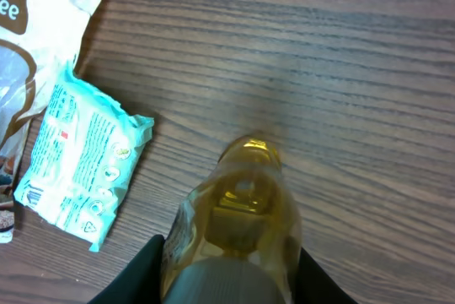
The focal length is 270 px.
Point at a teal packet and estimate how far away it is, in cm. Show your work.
Location: (92, 139)
Edges: (37, 138), (129, 180)
Span in pixels = √((129 - 37)² + (180 - 138)²) = 101 px
True span ≈ 7.1 cm
Distance from the camera = focal length × true span / span in pixels = 270 × 7.1 / 101 = 19.0 cm
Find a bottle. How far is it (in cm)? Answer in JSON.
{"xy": [233, 239], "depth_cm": 7.7}
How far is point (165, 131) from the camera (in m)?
0.206
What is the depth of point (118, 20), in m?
0.198
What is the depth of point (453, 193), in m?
0.189
